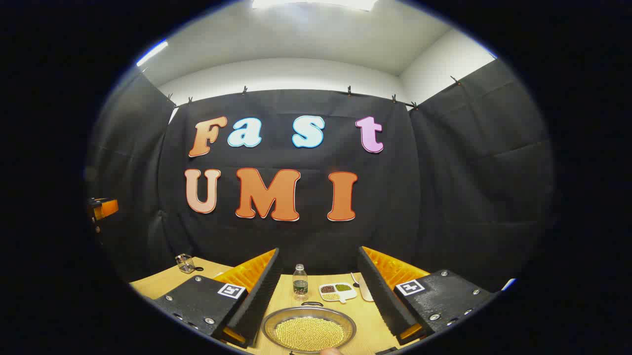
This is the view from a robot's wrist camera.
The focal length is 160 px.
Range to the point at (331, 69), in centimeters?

The distance between the lens and the point at (331, 69) is 139.2 cm.

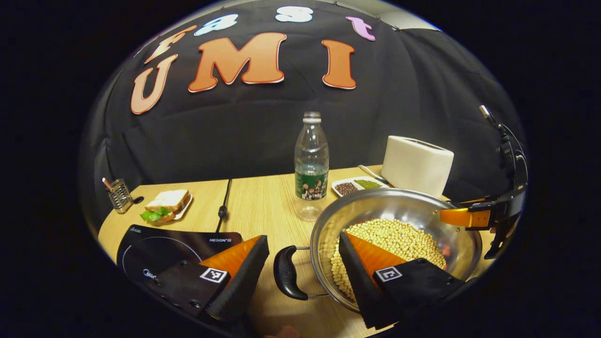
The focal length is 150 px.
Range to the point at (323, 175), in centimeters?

The distance between the lens and the point at (323, 175) is 25.1 cm.

